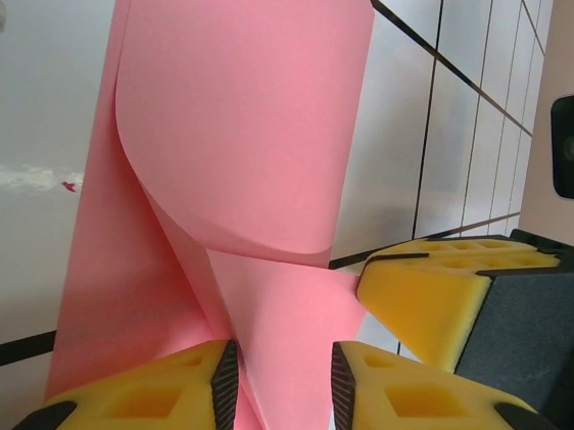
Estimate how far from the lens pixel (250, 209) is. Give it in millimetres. Pixel (250, 209) sits 113 mm from the camera.
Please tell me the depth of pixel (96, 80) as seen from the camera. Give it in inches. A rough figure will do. The camera is separated from pixel (96, 80) by 3 in.
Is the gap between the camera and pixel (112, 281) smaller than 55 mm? No
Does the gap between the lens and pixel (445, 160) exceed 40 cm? No
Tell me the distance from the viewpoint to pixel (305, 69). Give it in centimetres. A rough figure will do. Relative to the camera, pixel (305, 69) sits at a depth of 12 cm.
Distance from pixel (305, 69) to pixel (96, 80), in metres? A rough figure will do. Going straight from pixel (96, 80) to pixel (305, 69) covers 0.07 m.
